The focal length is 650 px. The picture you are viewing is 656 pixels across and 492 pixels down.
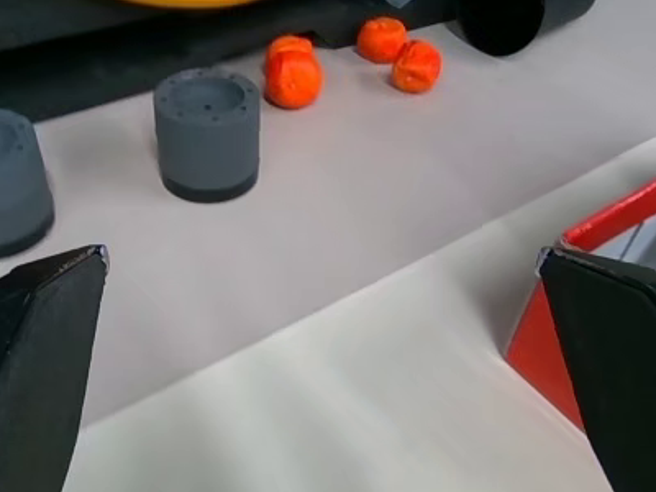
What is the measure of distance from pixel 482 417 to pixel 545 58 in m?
0.361

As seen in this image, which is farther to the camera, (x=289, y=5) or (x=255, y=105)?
(x=289, y=5)

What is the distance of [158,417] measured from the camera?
0.275 meters

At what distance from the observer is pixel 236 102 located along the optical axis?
0.368 meters

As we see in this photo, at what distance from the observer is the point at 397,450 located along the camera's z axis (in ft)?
0.907

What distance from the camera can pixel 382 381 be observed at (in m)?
0.301

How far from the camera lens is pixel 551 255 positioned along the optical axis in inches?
4.22

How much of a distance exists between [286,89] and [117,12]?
0.121 meters

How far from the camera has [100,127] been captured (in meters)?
0.422

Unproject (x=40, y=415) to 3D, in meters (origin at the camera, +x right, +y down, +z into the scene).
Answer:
(-0.033, 0.020, 0.071)

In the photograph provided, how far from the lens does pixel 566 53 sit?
55.7 centimetres

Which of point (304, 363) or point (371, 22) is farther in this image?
point (371, 22)

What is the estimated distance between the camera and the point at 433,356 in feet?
1.030

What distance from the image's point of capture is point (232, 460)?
265 mm

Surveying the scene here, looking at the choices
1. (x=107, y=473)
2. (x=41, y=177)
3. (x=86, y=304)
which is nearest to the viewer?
(x=86, y=304)

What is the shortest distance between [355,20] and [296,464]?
36.7cm

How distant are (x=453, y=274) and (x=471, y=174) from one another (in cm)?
9.5

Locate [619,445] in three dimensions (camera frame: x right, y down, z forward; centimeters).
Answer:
(3.7, 2.6, 8.6)

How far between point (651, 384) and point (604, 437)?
0.048 ft

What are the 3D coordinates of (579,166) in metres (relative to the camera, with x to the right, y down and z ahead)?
(0.166, -0.053, 0.442)

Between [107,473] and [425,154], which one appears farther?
[425,154]

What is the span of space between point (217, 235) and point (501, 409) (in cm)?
17.4

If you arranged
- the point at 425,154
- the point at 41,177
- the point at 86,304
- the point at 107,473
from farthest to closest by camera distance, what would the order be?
1. the point at 425,154
2. the point at 41,177
3. the point at 107,473
4. the point at 86,304
